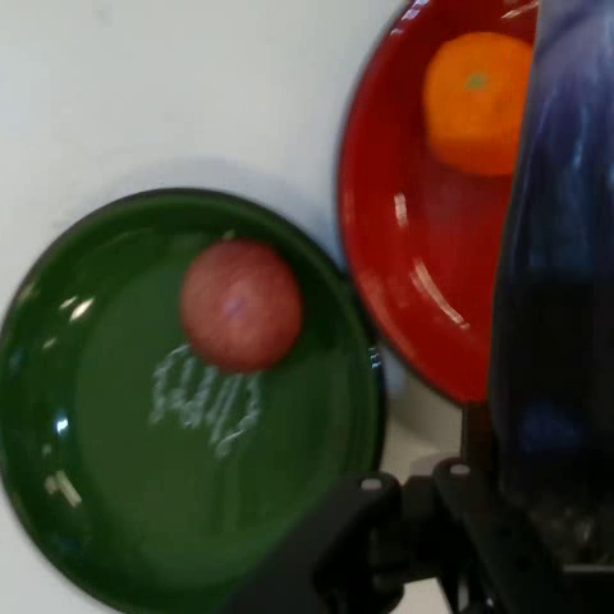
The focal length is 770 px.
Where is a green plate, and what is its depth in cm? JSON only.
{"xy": [157, 470], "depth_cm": 42.8}
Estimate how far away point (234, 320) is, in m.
0.36
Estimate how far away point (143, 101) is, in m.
0.44
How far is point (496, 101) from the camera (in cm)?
34.5
